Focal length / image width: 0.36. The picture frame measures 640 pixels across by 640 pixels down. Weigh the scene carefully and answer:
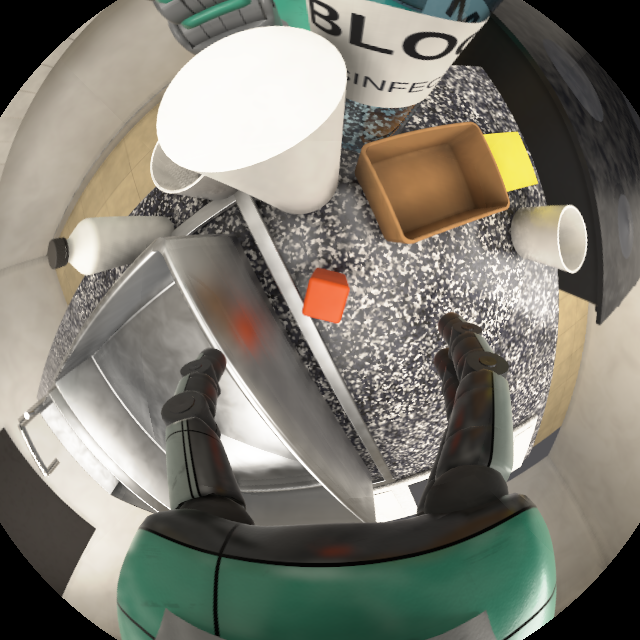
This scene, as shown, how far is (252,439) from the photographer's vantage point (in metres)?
0.37

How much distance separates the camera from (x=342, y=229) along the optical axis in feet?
0.83

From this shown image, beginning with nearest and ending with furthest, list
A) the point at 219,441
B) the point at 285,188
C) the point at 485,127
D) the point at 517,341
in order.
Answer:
the point at 219,441, the point at 285,188, the point at 485,127, the point at 517,341

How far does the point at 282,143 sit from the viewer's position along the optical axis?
6.7cm

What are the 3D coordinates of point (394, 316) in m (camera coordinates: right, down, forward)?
(0.097, -0.005, 0.286)

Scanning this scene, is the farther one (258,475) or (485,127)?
(258,475)

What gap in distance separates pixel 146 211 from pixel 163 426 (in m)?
0.44

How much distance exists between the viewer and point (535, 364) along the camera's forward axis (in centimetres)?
30.1

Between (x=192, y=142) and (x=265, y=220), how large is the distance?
0.19 meters

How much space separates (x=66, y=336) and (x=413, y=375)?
85.6 cm

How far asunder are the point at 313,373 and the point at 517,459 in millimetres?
669

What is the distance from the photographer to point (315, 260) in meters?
0.27

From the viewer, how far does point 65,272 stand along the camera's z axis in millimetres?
1240

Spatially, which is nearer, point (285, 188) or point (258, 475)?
point (285, 188)

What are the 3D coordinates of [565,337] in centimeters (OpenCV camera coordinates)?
(221.6, 15.8, 119.4)

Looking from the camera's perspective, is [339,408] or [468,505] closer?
[468,505]

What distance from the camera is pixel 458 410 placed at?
53mm

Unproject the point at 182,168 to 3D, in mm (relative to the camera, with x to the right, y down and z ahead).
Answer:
(-161, -178, 192)

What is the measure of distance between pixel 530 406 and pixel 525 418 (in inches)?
1.58

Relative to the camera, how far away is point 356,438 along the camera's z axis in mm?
369

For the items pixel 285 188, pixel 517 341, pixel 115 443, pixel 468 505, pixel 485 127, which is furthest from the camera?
pixel 115 443

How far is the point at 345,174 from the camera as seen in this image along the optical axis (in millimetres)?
228

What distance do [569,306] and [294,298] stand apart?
7.567ft
